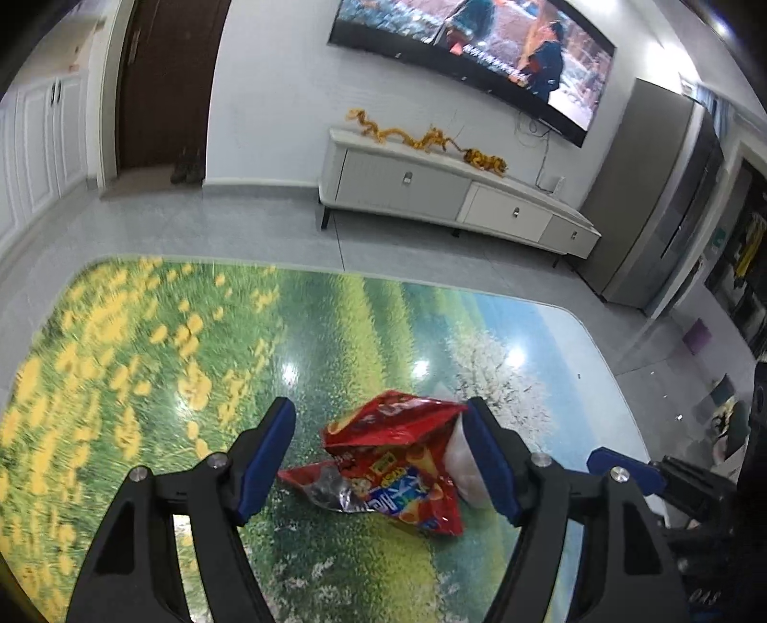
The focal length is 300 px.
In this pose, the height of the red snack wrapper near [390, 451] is 6.3 cm.
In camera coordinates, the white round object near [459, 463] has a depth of 13.1 cm.
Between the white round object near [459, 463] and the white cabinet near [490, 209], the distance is 143.0 cm.
